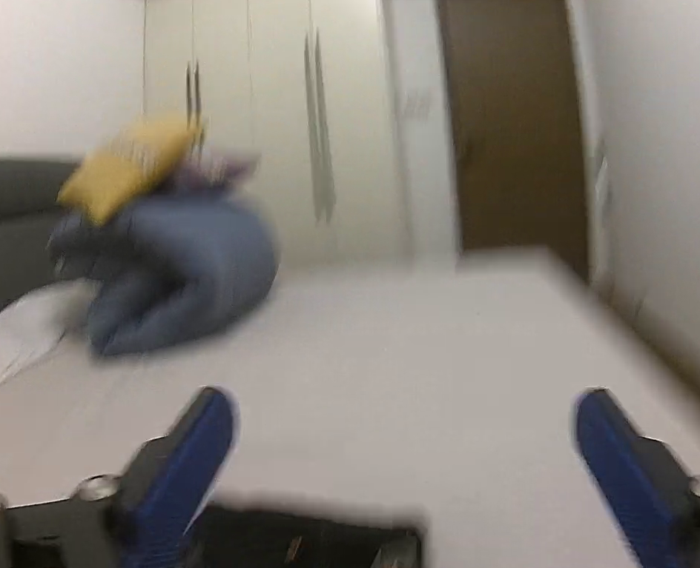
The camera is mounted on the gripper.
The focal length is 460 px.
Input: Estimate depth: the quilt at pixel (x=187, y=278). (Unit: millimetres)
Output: 1260
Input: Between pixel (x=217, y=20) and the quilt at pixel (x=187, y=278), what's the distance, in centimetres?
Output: 217.8
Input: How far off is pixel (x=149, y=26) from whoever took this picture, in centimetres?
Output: 259.3
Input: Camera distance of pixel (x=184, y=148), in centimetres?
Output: 143.0
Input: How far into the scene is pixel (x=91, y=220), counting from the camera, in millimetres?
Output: 1292
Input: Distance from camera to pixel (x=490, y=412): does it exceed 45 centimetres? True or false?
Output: True
